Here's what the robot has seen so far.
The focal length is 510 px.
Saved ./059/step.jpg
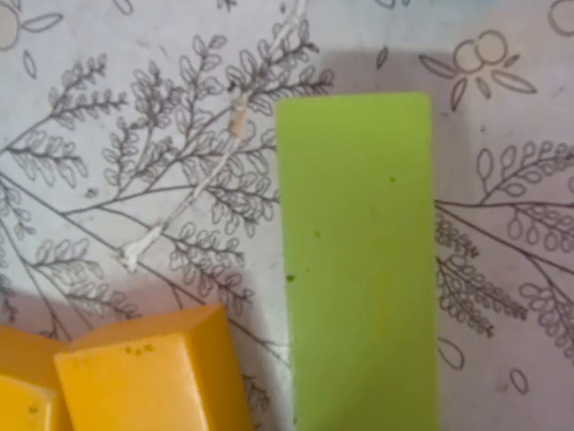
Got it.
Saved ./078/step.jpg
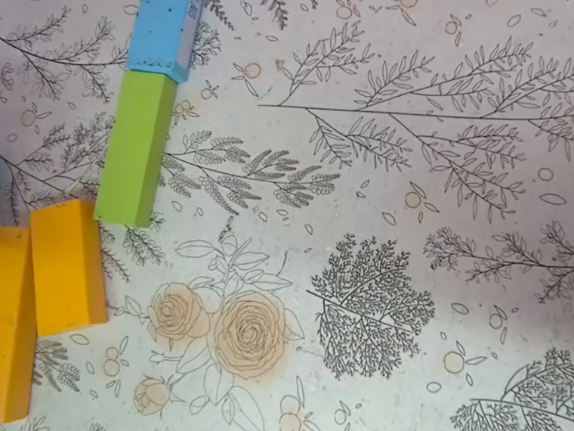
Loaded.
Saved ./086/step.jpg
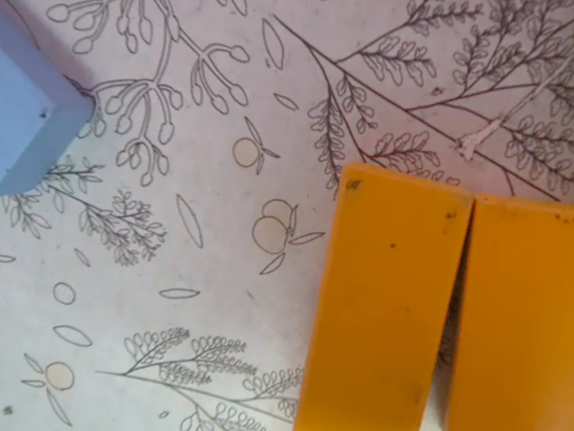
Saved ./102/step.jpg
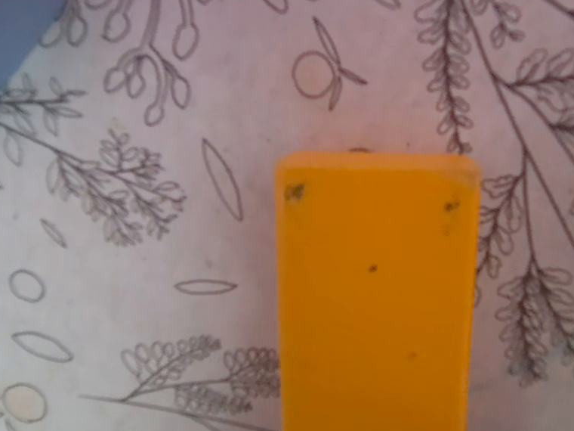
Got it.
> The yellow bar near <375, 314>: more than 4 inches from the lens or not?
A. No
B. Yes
A
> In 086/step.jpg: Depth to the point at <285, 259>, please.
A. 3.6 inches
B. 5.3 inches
B
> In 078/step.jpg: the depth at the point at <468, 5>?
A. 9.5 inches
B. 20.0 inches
A
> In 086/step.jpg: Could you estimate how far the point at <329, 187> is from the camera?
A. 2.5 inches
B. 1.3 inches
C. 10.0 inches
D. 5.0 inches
D
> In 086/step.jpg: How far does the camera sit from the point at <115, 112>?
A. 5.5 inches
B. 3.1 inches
A
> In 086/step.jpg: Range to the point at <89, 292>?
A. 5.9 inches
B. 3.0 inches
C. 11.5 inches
A
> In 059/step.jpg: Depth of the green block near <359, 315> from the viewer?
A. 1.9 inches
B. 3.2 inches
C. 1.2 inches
B
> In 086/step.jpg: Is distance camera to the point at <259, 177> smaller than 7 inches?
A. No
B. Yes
B
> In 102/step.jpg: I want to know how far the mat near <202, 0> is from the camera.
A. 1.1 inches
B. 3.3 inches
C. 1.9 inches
B
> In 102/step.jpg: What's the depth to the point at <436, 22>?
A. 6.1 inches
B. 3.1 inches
B
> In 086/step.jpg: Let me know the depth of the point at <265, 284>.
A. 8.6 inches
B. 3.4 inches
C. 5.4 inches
C
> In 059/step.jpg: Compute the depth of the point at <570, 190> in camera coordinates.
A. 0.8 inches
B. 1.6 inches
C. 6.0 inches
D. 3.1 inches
D
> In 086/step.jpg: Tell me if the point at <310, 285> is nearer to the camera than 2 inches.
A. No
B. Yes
A
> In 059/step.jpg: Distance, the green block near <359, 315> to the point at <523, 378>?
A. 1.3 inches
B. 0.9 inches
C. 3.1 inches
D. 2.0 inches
A
